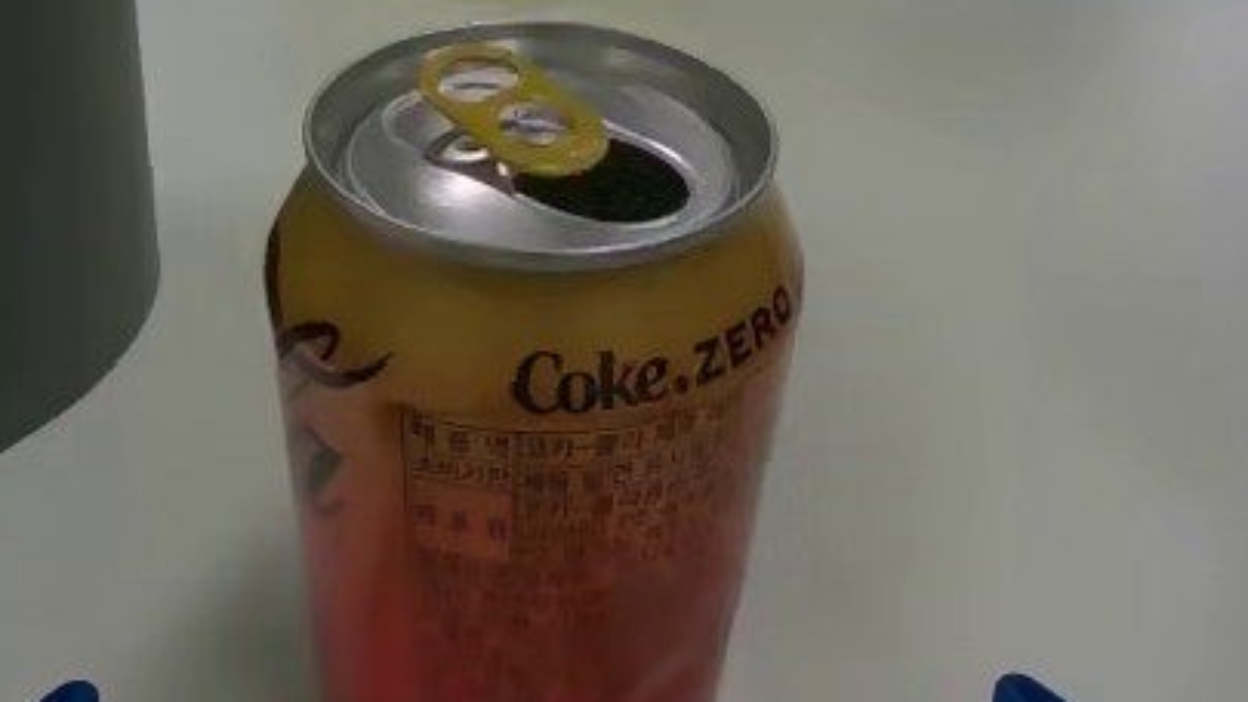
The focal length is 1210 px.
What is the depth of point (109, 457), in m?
0.27
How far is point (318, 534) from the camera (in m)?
0.16
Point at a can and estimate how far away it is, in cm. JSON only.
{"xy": [531, 358], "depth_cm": 12.6}
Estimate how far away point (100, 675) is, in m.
0.23
